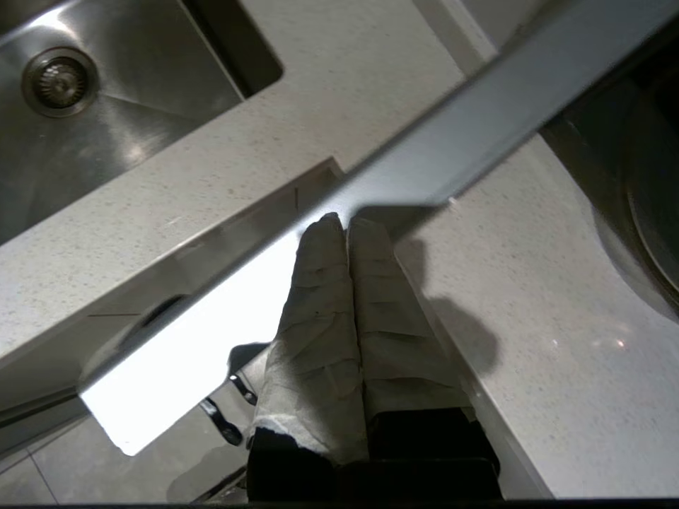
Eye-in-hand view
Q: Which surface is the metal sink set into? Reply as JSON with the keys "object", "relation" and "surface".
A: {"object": "metal sink", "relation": "set into", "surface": "speckled pale countertop"}
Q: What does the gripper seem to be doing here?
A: Opening or closing a drawer or cabinet door
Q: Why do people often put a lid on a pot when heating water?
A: A lid keeps heat in, so the water boils faster.
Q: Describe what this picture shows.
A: A gripper with two pale, wrapped fingers is at a long, flat, shiny grey panel above the corner of a speckled kitchen countertop with a steel sink.
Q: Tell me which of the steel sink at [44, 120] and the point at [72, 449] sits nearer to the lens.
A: the steel sink at [44, 120]
